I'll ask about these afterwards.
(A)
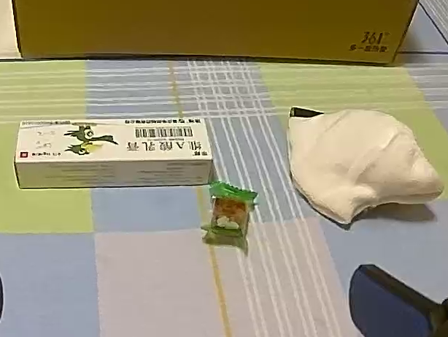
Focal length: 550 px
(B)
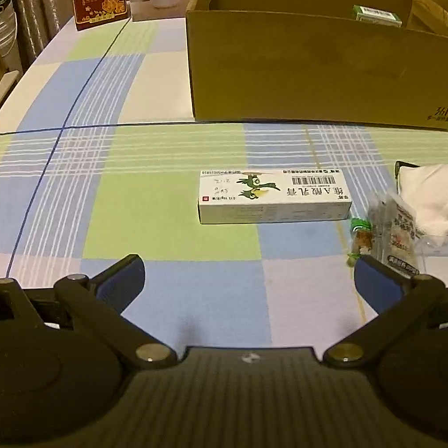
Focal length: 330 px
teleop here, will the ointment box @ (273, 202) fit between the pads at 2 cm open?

no

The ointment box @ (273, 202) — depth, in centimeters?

The ointment box @ (273, 202) sits about 25.6 cm away.

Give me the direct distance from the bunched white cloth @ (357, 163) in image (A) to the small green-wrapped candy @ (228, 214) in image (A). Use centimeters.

approx 9.0 cm

